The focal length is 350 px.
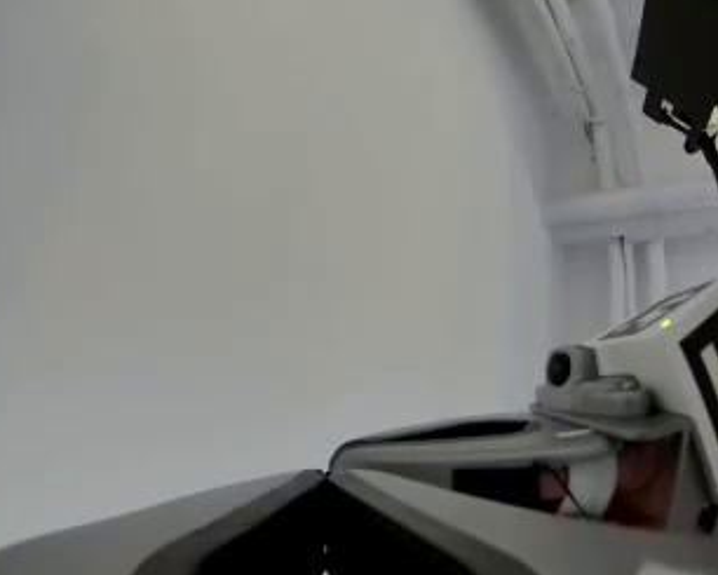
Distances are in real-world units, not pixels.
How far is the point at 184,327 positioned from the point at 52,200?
235 millimetres

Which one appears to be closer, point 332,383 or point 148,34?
point 148,34

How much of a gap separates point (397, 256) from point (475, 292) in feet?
1.332

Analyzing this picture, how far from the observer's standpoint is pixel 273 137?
0.565 metres

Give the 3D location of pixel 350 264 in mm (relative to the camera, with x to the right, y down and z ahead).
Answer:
(-15, -46, 688)

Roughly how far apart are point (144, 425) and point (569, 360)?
468 mm

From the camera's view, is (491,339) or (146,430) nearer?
(146,430)

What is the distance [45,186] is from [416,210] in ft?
2.467

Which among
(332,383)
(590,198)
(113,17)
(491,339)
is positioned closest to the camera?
(113,17)

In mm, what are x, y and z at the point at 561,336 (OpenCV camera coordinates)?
(1172, 281, 1929)

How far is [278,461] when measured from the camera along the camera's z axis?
54.5 centimetres

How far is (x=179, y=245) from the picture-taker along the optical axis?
17.44 inches

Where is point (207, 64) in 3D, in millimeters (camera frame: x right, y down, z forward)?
(-233, -358, 475)

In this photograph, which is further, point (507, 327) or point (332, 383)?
point (507, 327)

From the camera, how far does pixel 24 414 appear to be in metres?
0.288

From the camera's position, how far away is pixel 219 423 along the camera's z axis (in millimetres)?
474

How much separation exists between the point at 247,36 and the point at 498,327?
1139 millimetres

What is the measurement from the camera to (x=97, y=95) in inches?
14.04

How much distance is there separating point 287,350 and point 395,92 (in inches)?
27.25

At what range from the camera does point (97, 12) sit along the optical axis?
344 mm

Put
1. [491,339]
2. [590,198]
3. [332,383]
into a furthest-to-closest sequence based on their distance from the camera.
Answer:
1. [590,198]
2. [491,339]
3. [332,383]

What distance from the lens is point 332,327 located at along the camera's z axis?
0.644m

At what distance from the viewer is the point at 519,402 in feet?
4.600
